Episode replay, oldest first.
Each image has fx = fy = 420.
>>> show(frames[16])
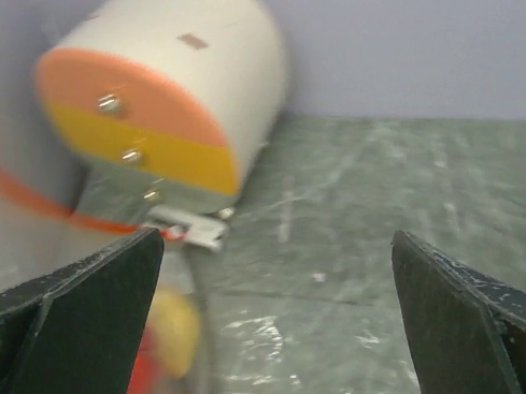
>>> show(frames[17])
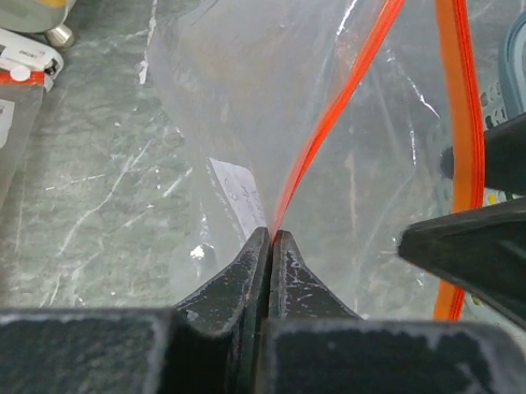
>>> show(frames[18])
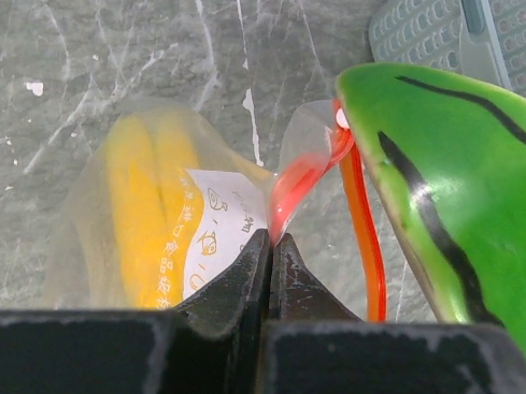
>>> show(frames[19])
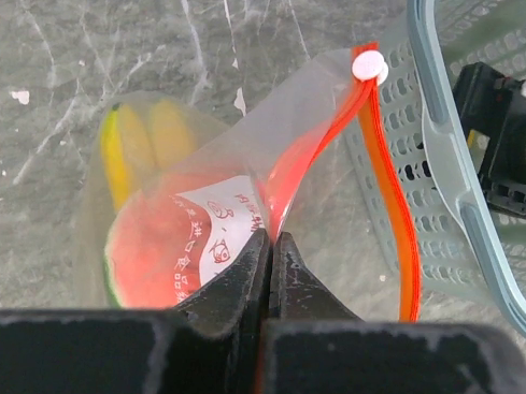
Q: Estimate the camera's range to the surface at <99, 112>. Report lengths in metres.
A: 0.358 meters.
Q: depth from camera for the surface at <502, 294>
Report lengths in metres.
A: 0.260 meters.
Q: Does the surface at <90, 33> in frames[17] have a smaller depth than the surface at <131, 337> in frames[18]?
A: No.
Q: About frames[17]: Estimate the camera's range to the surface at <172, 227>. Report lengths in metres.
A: 0.404 meters.
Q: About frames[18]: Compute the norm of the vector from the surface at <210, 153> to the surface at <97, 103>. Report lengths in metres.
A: 0.102 meters.
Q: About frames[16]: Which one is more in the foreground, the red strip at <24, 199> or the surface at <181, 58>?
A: The surface at <181, 58>.
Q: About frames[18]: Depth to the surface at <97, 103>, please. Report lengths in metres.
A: 0.361 meters.
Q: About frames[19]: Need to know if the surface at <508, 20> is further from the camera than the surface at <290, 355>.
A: Yes.
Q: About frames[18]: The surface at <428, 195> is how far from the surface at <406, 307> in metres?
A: 0.367 meters.
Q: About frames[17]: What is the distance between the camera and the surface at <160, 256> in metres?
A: 0.396 meters.
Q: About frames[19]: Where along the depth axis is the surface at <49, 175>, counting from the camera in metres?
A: 0.341 meters.
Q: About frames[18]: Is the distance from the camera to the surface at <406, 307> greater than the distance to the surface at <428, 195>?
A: Yes.
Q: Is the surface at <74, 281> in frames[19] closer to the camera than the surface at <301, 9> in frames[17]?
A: Yes.
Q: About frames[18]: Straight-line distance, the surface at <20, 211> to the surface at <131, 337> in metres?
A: 0.348 meters.
